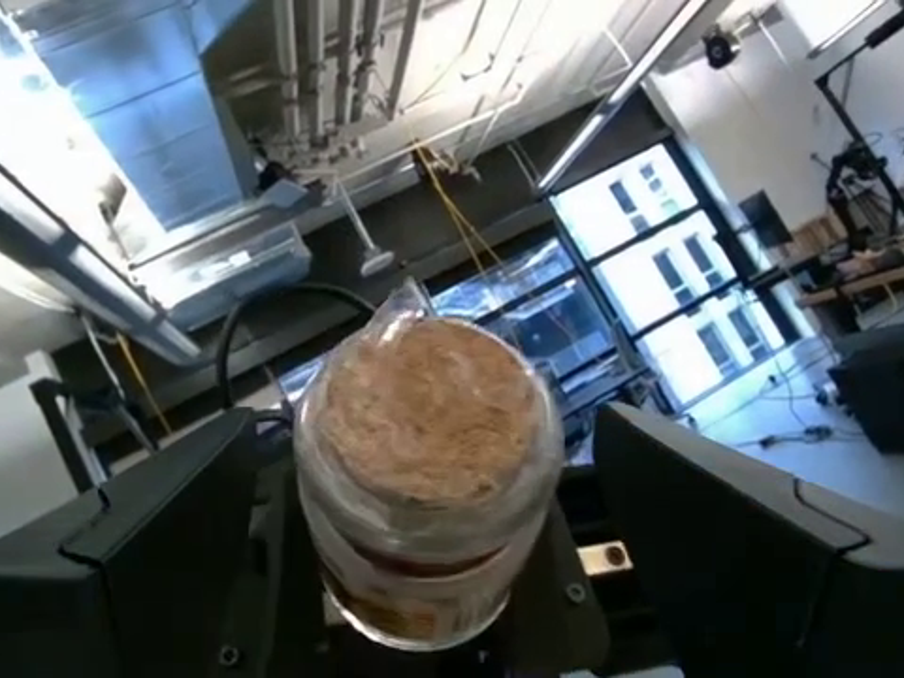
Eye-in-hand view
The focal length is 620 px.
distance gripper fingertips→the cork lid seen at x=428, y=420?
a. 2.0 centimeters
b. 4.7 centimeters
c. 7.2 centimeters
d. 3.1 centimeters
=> a
